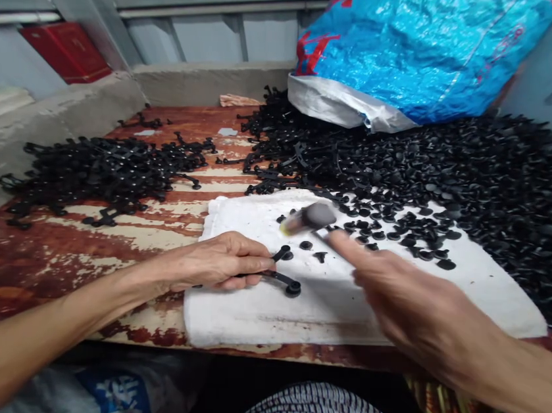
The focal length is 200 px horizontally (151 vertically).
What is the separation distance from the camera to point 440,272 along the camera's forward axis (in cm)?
23.1

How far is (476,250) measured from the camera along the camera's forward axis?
25.0 centimetres

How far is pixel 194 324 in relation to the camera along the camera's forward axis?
0.641ft

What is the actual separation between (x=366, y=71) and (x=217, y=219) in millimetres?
402

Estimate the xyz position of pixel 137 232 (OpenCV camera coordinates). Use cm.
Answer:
(-21.4, 5.4, 30.8)

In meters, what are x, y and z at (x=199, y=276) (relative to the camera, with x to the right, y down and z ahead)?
(-0.062, 0.074, 0.159)

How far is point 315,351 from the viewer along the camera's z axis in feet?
0.619

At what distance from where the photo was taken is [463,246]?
0.256m

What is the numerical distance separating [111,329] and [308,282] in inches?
8.90

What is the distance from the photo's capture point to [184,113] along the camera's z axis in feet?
2.158

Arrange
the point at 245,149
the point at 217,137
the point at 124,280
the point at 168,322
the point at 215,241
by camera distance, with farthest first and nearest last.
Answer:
the point at 217,137
the point at 245,149
the point at 168,322
the point at 215,241
the point at 124,280

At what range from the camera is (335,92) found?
1.189ft

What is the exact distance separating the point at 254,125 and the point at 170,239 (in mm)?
428

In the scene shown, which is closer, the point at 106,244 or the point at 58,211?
the point at 106,244

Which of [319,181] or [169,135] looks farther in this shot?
[169,135]

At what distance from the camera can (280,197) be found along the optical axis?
1.056ft

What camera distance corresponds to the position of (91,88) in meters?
0.541

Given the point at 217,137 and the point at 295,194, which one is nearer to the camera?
the point at 295,194

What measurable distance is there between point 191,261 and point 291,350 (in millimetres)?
157

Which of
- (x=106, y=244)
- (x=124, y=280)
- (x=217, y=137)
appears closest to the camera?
(x=124, y=280)

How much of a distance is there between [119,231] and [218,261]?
0.242 meters

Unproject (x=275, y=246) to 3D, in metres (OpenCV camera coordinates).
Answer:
(-0.001, 0.069, 0.261)

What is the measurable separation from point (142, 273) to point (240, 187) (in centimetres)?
26.5
